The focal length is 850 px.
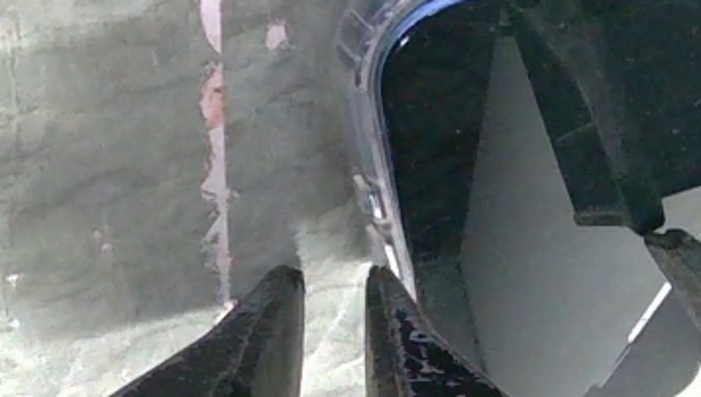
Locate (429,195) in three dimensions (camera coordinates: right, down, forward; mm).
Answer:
(13, -1, 135)

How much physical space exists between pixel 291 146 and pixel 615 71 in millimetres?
51

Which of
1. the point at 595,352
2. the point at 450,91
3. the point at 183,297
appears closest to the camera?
the point at 450,91

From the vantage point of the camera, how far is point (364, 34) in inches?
4.49

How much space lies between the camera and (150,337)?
0.146 meters

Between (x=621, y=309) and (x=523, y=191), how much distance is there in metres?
0.053

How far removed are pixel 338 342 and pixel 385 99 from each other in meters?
0.068

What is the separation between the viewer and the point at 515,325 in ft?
0.558

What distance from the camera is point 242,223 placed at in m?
0.137

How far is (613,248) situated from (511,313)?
2.3 centimetres

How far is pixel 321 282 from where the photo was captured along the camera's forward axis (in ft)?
0.511

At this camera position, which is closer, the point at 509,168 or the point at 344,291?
the point at 509,168

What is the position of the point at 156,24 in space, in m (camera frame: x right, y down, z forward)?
(-0.025, -0.022, 0.108)

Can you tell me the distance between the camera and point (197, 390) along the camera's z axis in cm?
9.0

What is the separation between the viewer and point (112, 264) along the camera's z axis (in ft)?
0.429

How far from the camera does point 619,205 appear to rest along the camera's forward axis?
0.504 feet

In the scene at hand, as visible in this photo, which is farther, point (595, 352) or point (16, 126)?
point (595, 352)

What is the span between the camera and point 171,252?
134 mm

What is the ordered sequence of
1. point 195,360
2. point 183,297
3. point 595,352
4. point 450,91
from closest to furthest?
point 195,360 → point 450,91 → point 183,297 → point 595,352

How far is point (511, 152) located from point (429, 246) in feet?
0.070

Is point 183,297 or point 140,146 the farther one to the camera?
point 183,297

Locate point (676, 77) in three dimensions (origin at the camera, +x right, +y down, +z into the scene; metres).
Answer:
(0.052, -0.019, 0.134)

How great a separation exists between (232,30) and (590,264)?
0.287 ft
